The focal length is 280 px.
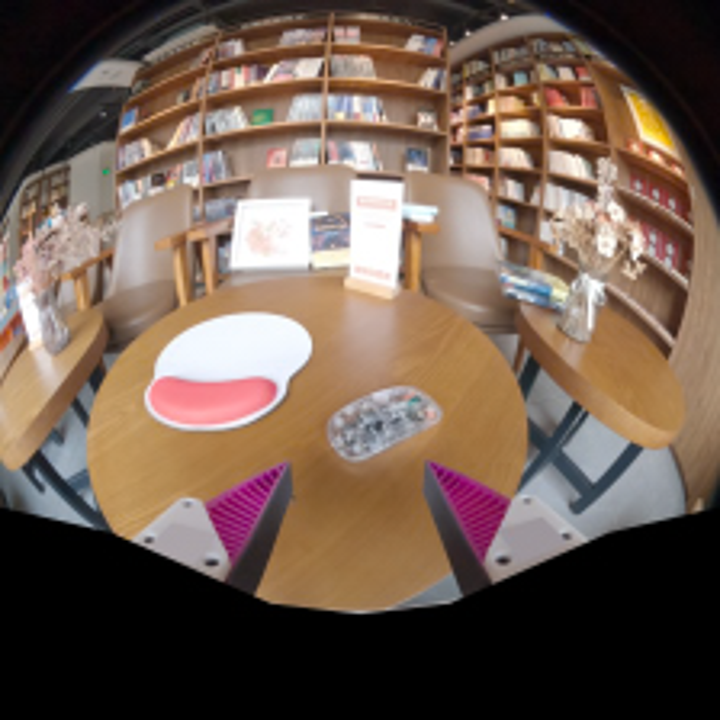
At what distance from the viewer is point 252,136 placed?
4.941 feet

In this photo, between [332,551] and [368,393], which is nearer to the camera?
[332,551]

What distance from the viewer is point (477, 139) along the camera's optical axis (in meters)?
2.439

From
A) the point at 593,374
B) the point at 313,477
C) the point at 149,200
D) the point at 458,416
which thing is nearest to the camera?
the point at 313,477

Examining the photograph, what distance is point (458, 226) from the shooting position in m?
1.080

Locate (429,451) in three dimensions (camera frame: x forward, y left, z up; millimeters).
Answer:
(253, -66, -88)

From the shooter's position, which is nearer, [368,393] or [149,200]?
[368,393]

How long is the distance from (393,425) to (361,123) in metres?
2.024

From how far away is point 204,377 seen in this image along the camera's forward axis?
1.033ft

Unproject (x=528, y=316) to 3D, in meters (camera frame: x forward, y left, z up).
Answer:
(0.513, -0.355, 0.089)

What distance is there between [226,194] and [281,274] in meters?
1.572

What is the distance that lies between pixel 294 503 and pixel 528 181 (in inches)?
127.95

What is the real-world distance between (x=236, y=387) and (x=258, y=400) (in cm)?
3.1

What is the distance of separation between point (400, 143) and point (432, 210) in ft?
5.194

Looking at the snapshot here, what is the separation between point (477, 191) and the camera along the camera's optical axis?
41.56 inches

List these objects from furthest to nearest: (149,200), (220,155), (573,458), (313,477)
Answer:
(220,155)
(149,200)
(573,458)
(313,477)

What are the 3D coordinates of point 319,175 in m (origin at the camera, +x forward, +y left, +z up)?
(0.977, 0.167, 0.761)

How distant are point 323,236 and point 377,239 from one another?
22.21 inches

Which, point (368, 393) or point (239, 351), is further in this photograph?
point (239, 351)

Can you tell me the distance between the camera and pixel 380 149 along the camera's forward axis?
174.4 centimetres

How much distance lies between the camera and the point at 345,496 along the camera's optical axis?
0.213 meters

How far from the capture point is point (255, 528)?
9.0 centimetres

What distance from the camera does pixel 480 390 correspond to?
324 millimetres
